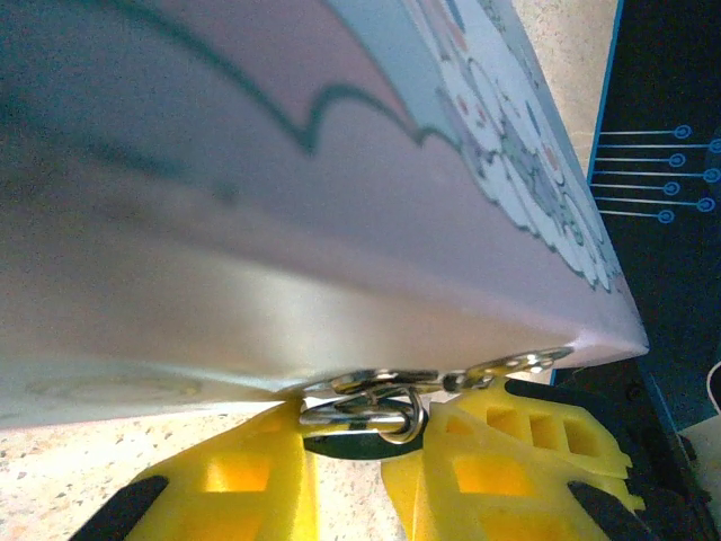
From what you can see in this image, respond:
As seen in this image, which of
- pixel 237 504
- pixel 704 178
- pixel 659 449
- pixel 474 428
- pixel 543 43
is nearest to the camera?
pixel 237 504

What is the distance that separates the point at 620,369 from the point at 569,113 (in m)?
0.396

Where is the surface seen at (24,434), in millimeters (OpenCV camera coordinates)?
(-94, 46, 121)

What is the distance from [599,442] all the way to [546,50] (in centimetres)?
36.8

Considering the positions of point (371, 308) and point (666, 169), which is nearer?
point (371, 308)

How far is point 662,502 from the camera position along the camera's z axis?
0.391ft

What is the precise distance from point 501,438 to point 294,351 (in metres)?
0.043

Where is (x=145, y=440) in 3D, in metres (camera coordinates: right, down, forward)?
(-0.074, 0.058, 0.149)

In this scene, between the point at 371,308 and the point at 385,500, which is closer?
the point at 371,308

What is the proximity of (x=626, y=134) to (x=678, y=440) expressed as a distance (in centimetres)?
58.8

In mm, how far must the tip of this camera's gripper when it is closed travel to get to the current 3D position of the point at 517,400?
58

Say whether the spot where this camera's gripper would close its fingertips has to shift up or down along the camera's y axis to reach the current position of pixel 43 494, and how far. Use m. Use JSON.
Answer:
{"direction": "down", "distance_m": 0.031}

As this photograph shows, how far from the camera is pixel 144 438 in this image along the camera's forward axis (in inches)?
5.87

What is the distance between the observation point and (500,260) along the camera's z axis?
0.195 ft

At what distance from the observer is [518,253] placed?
6.6 centimetres

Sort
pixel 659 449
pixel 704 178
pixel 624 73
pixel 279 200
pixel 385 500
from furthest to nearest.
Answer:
pixel 624 73
pixel 704 178
pixel 385 500
pixel 659 449
pixel 279 200

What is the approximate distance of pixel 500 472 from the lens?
0.070 meters

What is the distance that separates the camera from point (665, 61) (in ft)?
1.910

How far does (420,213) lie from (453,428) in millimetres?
50

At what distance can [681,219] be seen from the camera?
56.3 centimetres

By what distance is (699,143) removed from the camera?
21.85 inches

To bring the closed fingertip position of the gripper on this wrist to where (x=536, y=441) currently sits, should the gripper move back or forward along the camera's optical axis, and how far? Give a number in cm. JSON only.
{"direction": "forward", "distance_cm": 3.3}

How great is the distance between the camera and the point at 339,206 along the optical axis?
0.120 feet

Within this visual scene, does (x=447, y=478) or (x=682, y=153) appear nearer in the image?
(x=447, y=478)

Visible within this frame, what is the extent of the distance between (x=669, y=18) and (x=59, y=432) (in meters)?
0.777

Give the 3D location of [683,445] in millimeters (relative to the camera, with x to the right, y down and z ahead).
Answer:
(108, 59, 145)

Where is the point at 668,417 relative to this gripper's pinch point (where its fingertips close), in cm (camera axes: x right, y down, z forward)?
(10.2, 1.5, 5.2)
